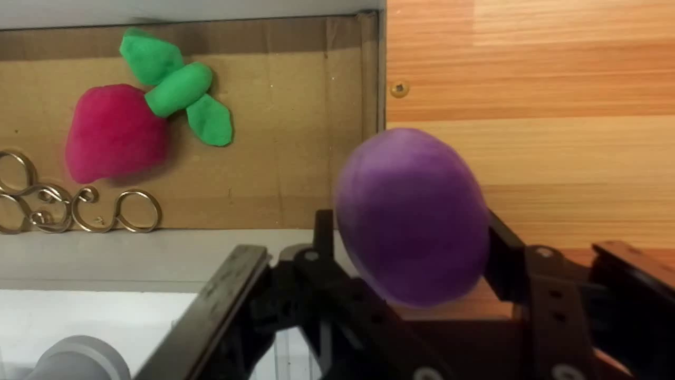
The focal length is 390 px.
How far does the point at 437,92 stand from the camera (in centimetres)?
17.9

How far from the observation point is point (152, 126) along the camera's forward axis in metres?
0.269

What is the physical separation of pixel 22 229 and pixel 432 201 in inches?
13.51

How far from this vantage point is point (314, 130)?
273 mm

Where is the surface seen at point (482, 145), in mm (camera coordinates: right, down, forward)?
(69, -22, 184)

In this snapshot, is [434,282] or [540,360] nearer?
[540,360]

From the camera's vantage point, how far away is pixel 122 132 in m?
0.256

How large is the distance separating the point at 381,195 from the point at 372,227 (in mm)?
12

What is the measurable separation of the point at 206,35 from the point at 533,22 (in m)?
0.199

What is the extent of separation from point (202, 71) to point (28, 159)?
0.160 m

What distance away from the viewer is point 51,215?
315 millimetres

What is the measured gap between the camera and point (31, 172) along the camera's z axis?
0.992 feet

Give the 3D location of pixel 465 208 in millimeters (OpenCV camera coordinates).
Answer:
(46, 6, 139)

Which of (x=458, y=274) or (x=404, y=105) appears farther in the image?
(x=404, y=105)

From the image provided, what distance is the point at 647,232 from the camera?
7.45 inches

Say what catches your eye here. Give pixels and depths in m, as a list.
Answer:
- pink-and-green soft toy [119,134]: 0.256 m

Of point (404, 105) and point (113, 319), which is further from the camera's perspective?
point (113, 319)

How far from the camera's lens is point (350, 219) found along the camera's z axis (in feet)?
0.474
